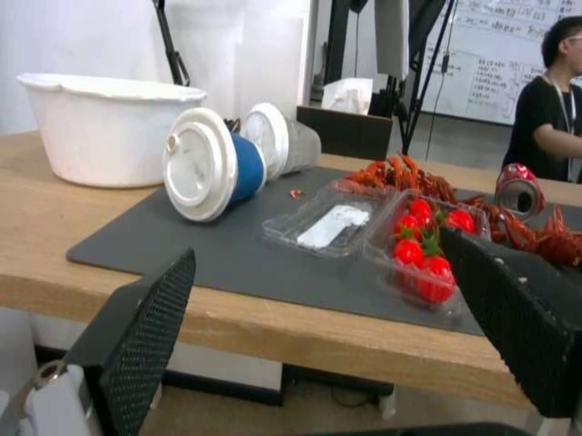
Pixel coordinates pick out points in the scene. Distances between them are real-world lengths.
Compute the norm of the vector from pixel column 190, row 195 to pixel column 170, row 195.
Approximately 2.7 centimeters
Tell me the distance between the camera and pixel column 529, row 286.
Approximately 7.7 centimeters
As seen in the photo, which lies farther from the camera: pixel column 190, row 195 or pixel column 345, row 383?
Pixel column 345, row 383
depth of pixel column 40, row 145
Approximately 48.9 centimeters
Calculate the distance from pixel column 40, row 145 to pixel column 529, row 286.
Approximately 64.2 centimeters
